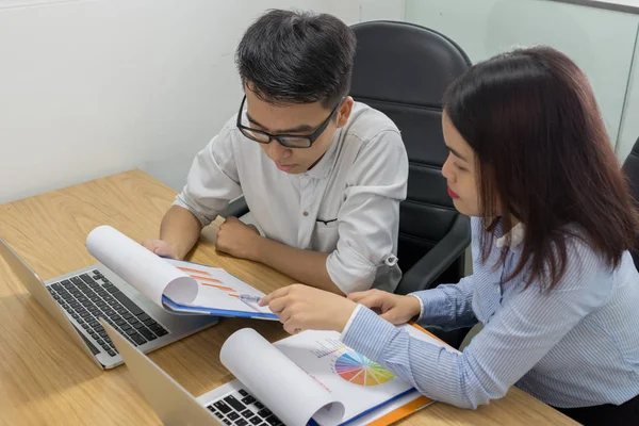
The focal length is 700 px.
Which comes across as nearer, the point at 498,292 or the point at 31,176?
the point at 498,292

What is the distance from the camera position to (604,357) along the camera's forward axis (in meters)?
1.14

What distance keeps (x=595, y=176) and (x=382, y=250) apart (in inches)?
18.7

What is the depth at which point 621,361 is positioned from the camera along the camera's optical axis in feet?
3.78

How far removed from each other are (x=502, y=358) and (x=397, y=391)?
0.54ft

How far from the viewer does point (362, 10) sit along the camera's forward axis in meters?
2.30

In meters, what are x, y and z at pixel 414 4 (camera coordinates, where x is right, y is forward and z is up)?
(0.33, 2.40, 0.71)

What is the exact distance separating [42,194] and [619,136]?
1585 millimetres

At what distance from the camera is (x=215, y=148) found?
158cm

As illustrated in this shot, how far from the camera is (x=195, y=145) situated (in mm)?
2057

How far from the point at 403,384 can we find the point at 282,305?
0.23 metres

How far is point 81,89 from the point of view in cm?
178

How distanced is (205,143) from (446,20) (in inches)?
36.1

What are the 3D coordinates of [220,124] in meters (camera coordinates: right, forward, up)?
(-0.29, 2.09, 0.26)

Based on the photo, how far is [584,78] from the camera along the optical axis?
3.37 ft

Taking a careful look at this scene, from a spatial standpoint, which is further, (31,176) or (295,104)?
(31,176)

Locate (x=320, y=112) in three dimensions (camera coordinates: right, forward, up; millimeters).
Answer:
(1, 1286, 184)

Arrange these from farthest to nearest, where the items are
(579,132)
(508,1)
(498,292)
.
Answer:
(508,1) → (498,292) → (579,132)

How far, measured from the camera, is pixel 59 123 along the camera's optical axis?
1.77 m

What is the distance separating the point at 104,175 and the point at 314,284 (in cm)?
81

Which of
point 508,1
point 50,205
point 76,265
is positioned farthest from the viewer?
point 508,1

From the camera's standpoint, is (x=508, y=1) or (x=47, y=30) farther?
(x=508, y=1)

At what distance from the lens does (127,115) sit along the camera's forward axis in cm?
188
